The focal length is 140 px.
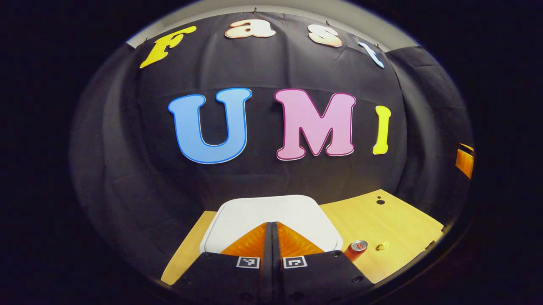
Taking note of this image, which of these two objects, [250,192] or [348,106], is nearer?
[348,106]

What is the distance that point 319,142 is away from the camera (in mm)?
531

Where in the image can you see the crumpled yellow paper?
(382, 245)

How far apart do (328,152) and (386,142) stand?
0.404m

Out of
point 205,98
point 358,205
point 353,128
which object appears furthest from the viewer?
point 358,205

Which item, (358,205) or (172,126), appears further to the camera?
(358,205)

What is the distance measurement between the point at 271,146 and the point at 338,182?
396 mm

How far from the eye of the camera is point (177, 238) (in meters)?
0.602

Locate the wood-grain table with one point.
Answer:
[398, 220]

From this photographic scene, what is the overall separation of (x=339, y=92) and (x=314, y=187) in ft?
1.662

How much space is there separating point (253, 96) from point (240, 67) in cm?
15.6

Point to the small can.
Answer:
(356, 250)

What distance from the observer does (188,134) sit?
0.463m

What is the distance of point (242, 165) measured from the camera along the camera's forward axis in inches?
21.64

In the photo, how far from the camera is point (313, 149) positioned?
0.541m

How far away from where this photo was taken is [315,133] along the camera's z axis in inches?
20.36

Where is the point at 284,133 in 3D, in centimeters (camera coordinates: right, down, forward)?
(5.0, -10.4, 51.5)

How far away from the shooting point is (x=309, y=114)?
19.22 inches

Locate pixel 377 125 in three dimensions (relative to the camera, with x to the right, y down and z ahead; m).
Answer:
(0.542, -0.187, 0.520)

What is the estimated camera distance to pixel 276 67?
0.419 meters
